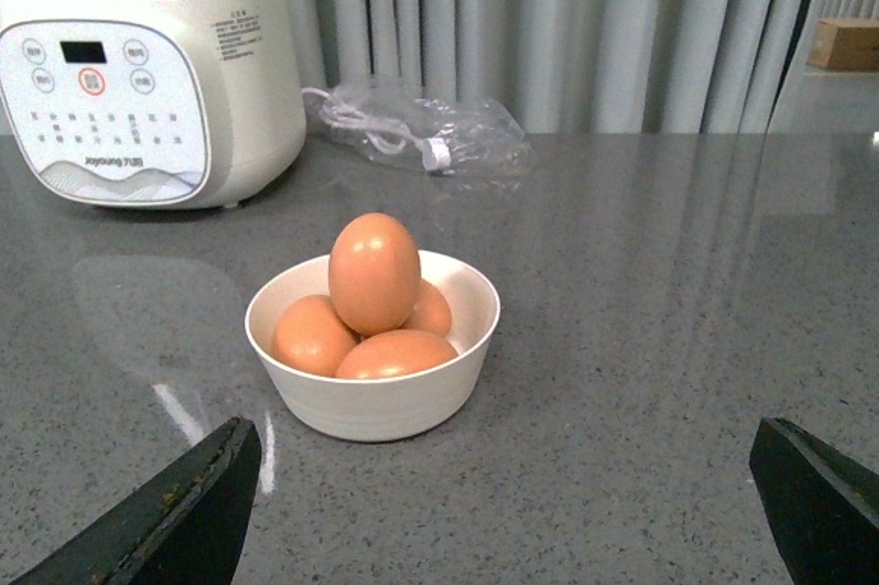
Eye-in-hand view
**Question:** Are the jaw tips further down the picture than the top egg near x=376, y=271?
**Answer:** yes

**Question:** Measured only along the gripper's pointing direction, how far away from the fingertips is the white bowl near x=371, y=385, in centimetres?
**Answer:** 11.3cm

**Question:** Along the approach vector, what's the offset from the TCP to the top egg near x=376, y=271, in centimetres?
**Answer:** 16.0cm

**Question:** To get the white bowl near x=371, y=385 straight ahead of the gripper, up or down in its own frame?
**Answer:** down

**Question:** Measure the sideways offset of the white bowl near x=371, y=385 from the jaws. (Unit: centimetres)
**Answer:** left by 3.7cm

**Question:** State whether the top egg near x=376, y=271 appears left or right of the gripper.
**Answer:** left

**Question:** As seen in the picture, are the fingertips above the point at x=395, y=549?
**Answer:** yes

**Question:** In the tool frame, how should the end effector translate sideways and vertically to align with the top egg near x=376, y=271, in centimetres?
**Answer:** left by 3.9cm, down by 5.3cm

